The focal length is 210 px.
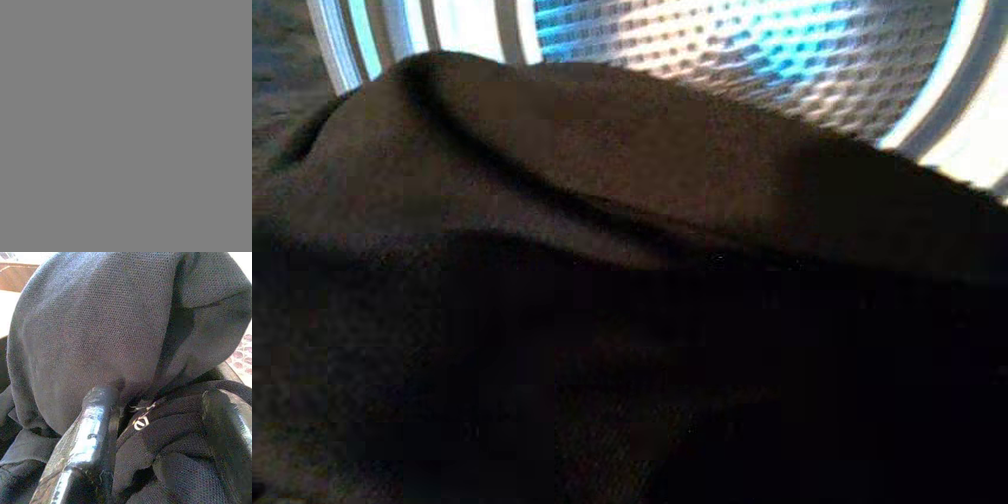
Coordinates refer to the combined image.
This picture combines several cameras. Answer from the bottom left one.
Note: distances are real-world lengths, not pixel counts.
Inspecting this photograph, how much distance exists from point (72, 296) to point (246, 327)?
0.079m

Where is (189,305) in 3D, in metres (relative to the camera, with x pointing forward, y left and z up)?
(0.082, -0.025, 0.029)

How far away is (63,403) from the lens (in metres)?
0.142

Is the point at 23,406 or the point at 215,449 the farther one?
the point at 23,406

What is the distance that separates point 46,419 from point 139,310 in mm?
117

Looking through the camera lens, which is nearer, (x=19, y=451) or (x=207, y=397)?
(x=207, y=397)

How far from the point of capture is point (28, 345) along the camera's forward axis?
13.2 cm

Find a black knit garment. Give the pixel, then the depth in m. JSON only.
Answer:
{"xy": [130, 331], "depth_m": 0.091}

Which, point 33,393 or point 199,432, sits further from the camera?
point 33,393

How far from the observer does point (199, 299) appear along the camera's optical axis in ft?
0.260

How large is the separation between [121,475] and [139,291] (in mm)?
95

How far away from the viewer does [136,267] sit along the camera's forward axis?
7.9 centimetres

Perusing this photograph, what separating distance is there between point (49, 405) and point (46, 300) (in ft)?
0.237

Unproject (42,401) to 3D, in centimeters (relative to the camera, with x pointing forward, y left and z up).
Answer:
(15.5, 5.9, -1.6)

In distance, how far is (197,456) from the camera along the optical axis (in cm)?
9.0

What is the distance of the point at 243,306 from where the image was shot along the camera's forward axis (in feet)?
0.269

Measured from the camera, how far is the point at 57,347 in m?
0.116

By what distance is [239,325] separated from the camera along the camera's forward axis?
0.090m
